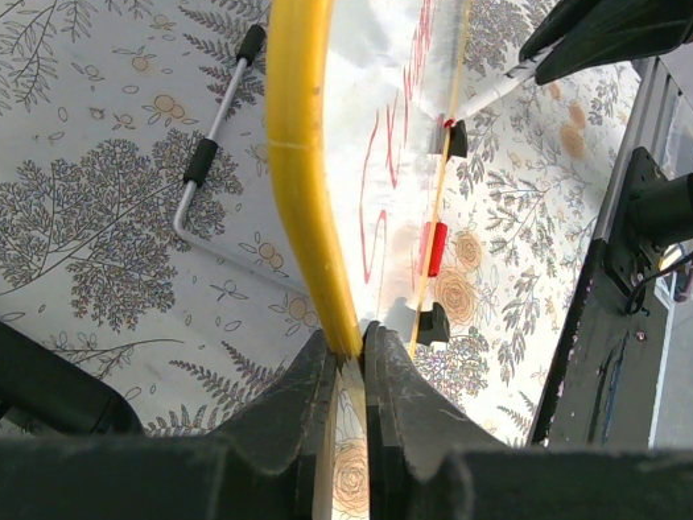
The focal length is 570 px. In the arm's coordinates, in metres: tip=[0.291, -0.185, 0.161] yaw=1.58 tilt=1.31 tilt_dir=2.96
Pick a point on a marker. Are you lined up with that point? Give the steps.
Marker: pixel (520, 73)
Spot straight below the gripper: (174, 407)
Offset right in the picture ≈ 0.134 m
Offset up in the picture ≈ 0.181 m
Picture right, in the arm's axes = (cos(yaw), sin(yaw)) = (cos(1.58), sin(1.58)) = (-0.009, 1.000)
Picture up, in the arm's axes = (-sin(yaw), cos(yaw)) = (-1.000, -0.009)
Move = offset right * picture right + offset up * picture up = 0.134 * (-0.009, 1.000) + 0.181 * (-1.000, -0.009) = (-0.182, 0.132) m
Goal = tip + move = (0.291, -0.185) + (-0.182, 0.132) = (0.109, -0.053) m
Distance to move = sqrt((-0.182)^2 + 0.132^2) = 0.225 m
Lined up (within 0.02 m)? 0.225 >= 0.02, so no
